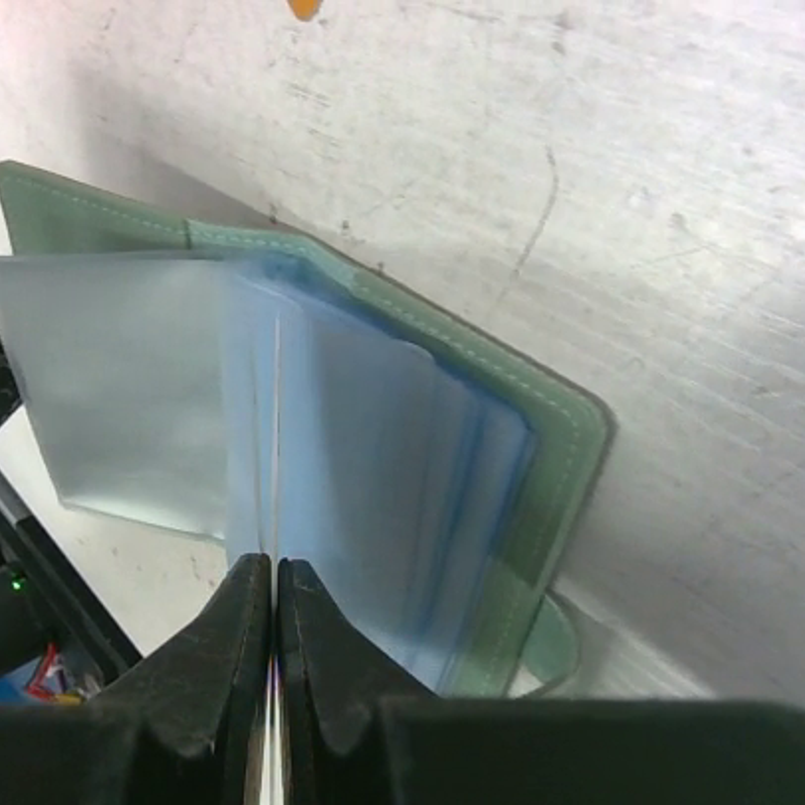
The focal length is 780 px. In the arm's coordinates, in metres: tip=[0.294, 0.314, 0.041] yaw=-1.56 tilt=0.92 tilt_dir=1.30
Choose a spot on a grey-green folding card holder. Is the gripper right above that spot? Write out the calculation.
Grey-green folding card holder: at (58, 217)
Where the gripper would land: (389, 508)
Offset right in the image ≈ -0.096 m
Offset up in the image ≈ 0.040 m
Image right, in the arm's axes = (cos(yaw), sin(yaw)) = (cos(-1.56), sin(-1.56)) = (0.011, -1.000)
Image up, in the arm's axes = (-sin(yaw), cos(yaw)) = (1.000, 0.011)
Move = offset right * image right + offset up * image up = -0.096 * (0.011, -1.000) + 0.040 * (1.000, 0.011) = (0.039, 0.096) m
Target = tip + move = (0.294, 0.314) + (0.039, 0.096) = (0.333, 0.410) m
Distance to move = sqrt(0.039^2 + 0.096^2) = 0.104 m
Lined up (within 0.02 m)? 0.104 >= 0.02, so no
